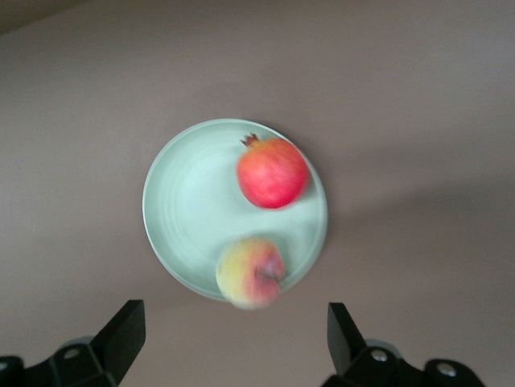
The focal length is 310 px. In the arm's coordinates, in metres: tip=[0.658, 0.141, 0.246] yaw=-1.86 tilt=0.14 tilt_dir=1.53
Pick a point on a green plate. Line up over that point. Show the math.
Green plate: pixel (197, 210)
Where the gripper would land: (274, 213)
Offset right in the picture ≈ -0.102 m
Offset up in the picture ≈ 0.002 m
Picture right, in the arm's axes = (cos(yaw), sin(yaw)) = (cos(-1.86), sin(-1.86)) = (-0.285, -0.958)
Picture up, in the arm's axes = (-sin(yaw), cos(yaw)) = (0.958, -0.285)
Move = offset right × picture right + offset up × picture up = -0.102 × (-0.285, -0.958) + 0.002 × (0.958, -0.285) = (0.031, 0.097) m
Goal = tip + move = (0.658, 0.141) + (0.031, 0.097) = (0.689, 0.238) m
Length of the move = √(0.031² + 0.097²) = 0.102 m
Lined up before moving (within 0.02 m)? 0.102 ≥ 0.02, so no
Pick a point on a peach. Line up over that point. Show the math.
Peach: pixel (251, 265)
Where the gripper would land: (274, 213)
Offset right in the picture ≈ -0.024 m
Offset up in the picture ≈ -0.055 m
Picture right, in the arm's axes = (cos(yaw), sin(yaw)) = (cos(-1.86), sin(-1.86)) = (-0.285, -0.958)
Picture up, in the arm's axes = (-sin(yaw), cos(yaw)) = (0.958, -0.285)
Move = offset right × picture right + offset up × picture up = -0.024 × (-0.285, -0.958) + (-0.055) × (0.958, -0.285) = (-0.046, 0.039) m
Goal = tip + move = (0.658, 0.141) + (-0.046, 0.039) = (0.612, 0.180) m
Length of the move = √((-0.046)² + 0.039²) = 0.060 m
Lined up before moving (within 0.02 m)? 0.060 ≥ 0.02, so no
